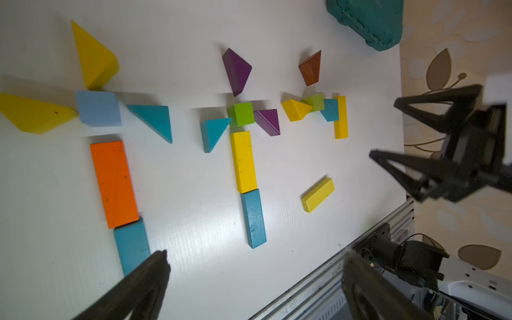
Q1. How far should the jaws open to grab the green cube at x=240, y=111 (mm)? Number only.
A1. 38

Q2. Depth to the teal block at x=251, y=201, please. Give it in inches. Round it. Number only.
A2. 11

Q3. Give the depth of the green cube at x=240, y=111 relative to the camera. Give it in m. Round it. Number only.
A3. 0.26

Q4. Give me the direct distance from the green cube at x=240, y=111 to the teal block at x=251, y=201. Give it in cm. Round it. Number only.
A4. 13

